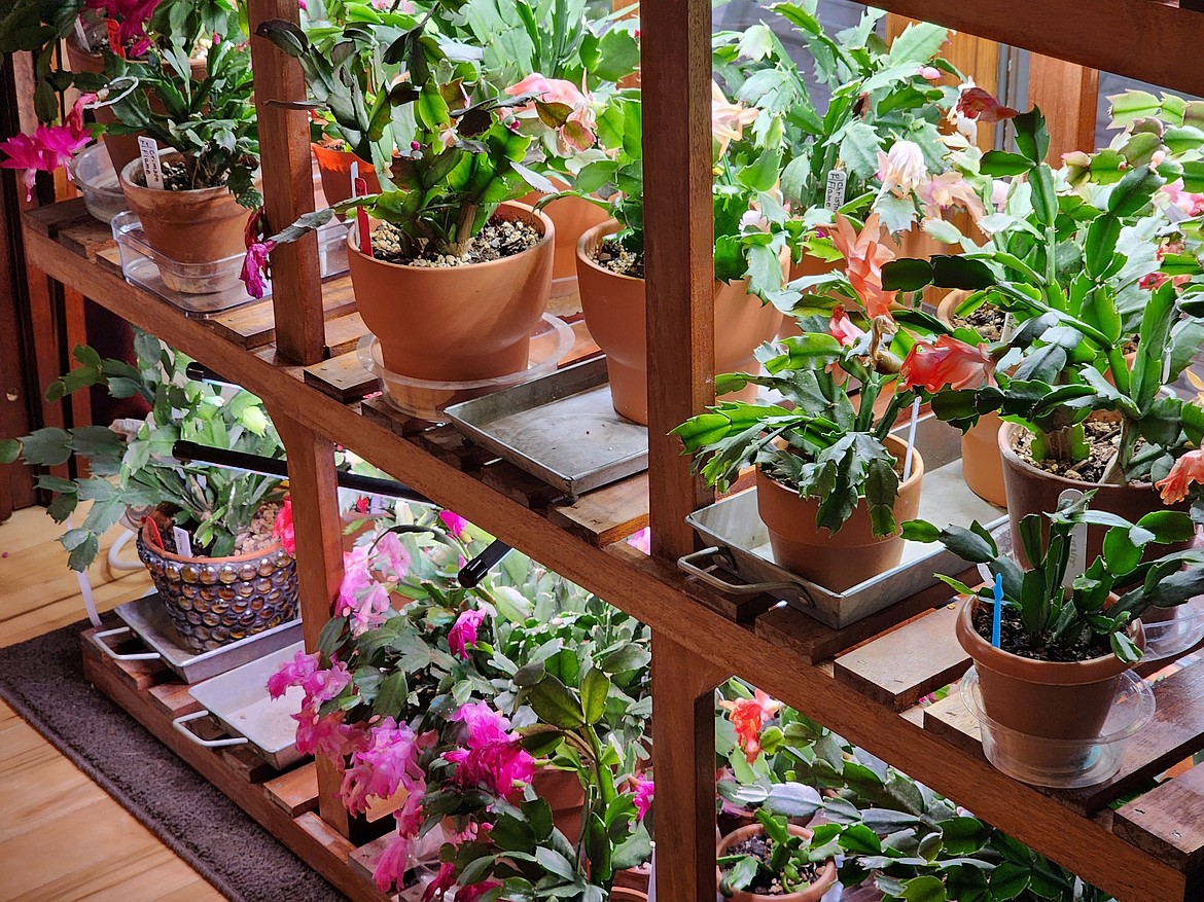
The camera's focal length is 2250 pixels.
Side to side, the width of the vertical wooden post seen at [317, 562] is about 5 centimeters.
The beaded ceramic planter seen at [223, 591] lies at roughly 292 centimeters from the camera.
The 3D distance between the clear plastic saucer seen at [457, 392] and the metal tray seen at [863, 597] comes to 52 centimeters.
